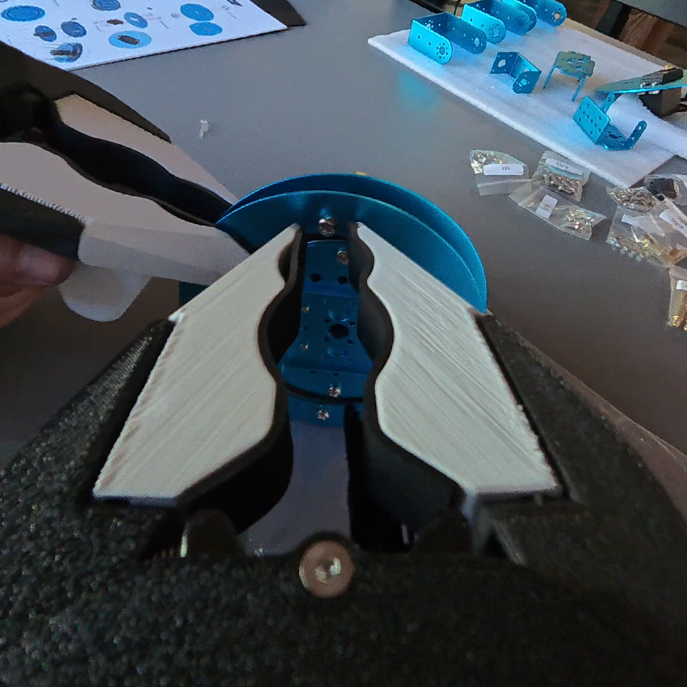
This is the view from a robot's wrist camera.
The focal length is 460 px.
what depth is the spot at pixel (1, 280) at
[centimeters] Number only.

15.1

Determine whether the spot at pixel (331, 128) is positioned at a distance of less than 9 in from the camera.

no

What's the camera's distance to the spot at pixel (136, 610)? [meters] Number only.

0.053

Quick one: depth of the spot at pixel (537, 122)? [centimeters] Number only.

40.7

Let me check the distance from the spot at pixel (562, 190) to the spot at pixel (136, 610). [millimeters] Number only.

391

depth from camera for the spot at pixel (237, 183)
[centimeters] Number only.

31.9

